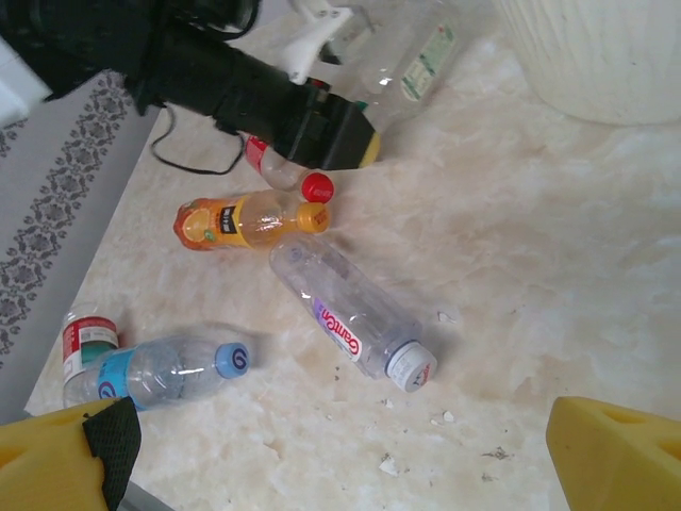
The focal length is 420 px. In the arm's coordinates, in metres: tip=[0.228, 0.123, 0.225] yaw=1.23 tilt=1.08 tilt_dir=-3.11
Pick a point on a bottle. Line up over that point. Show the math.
Bottle: pixel (365, 322)
Where the gripper would land: (543, 466)
Error right in the image ≈ -0.093 m
Error up in the image ≈ 0.098 m
Image right, in the arm's axes = (cos(yaw), sin(yaw)) = (cos(1.23), sin(1.23)) = (0.334, 0.942)
Image up, in the arm's axes = (-sin(yaw), cos(yaw)) = (-0.942, 0.334)
Move = error right × image right + error up × image up = -0.093 × (0.334, 0.942) + 0.098 × (-0.942, 0.334) = (-0.123, -0.055) m
Target = tip + move = (0.228, 0.123) + (-0.123, -0.055) = (0.105, 0.068) m
Length of the move = √((-0.123)² + (-0.055)²) = 0.135 m
Lined up before the move (within 0.02 m)? 0.135 ≥ 0.02, so no
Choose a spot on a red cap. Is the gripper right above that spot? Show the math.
Red cap: pixel (317, 186)
Where the gripper would land: (543, 466)
Error right in the image ≈ -0.141 m
Error up in the image ≈ 0.247 m
Image right, in the arm's axes = (cos(yaw), sin(yaw)) = (cos(1.23), sin(1.23)) = (0.334, 0.942)
Image up, in the arm's axes = (-sin(yaw), cos(yaw)) = (-0.942, 0.334)
Move = error right × image right + error up × image up = -0.141 × (0.334, 0.942) + 0.247 × (-0.942, 0.334) = (-0.280, -0.050) m
Target = tip + move = (0.228, 0.123) + (-0.280, -0.050) = (-0.052, 0.073) m
Length of the move = √((-0.280)² + (-0.050)²) = 0.284 m
Lined up (within 0.02 m)? 0.284 ≥ 0.02, so no
